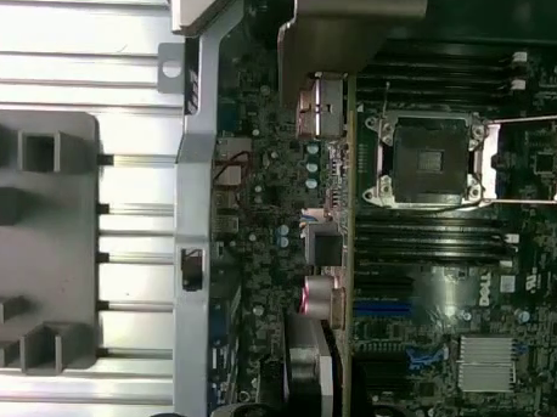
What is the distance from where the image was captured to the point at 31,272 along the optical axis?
388 millimetres

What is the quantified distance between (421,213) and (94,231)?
10.24 inches

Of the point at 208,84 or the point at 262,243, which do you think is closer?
the point at 208,84

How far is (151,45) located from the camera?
38.8 cm

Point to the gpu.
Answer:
(328, 302)

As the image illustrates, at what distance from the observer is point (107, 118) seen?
39.0cm

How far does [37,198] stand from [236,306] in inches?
7.49

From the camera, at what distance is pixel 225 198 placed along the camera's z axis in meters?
0.354

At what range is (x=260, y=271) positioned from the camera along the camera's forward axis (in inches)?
14.69

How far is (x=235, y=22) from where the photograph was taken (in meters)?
0.236

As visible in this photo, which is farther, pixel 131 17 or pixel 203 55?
pixel 131 17

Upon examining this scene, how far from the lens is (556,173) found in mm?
332

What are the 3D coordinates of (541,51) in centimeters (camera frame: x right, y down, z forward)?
(20.3, -12.1, 36.8)

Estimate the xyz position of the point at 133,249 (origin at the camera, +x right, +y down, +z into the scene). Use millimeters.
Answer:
(-118, 34, 392)

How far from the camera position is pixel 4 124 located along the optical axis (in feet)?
1.267

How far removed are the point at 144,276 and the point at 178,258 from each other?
18.3 centimetres

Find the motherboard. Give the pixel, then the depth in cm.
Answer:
(484,302), 37.2 cm

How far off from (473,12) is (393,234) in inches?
6.39

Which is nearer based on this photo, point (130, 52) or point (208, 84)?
point (208, 84)
